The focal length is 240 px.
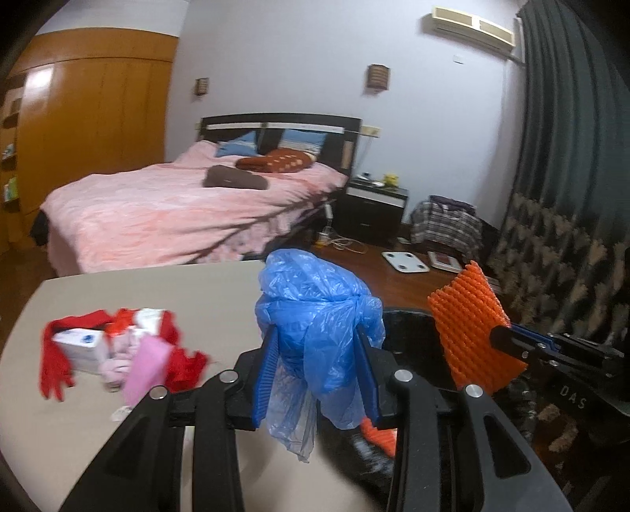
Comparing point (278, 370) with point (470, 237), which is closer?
point (278, 370)

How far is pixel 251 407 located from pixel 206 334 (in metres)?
0.28

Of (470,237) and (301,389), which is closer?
(301,389)

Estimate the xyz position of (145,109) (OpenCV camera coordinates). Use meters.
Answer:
(-2.276, -2.135, 2.095)

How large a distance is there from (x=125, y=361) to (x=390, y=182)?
209.0 cm

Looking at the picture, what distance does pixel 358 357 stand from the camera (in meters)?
0.10

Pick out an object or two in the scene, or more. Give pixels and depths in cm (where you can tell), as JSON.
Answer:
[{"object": "knotted blue plastic bag", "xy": [315, 310], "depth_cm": 11.6}, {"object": "bin", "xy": [409, 335], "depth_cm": 39.2}, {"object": "dark nightstand", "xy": [374, 205], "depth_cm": 178.5}, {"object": "wooden wardrobe", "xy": [91, 117]}, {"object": "orange net", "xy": [468, 322]}, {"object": "pink bed", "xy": [177, 208], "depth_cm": 70.5}]

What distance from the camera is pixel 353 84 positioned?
5.606 ft

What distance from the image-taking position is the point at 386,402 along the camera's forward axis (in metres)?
0.07

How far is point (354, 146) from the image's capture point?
1.94 m

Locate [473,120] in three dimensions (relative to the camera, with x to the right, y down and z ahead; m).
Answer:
(1.384, -1.296, 1.476)

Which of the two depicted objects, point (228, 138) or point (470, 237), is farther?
point (228, 138)

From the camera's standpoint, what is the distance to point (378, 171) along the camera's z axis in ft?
6.55

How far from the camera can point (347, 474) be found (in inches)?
6.54

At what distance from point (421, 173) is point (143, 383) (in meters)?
2.23

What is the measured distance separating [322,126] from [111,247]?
6.599 feet

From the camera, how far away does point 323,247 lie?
1.78 metres

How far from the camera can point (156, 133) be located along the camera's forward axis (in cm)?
246.4
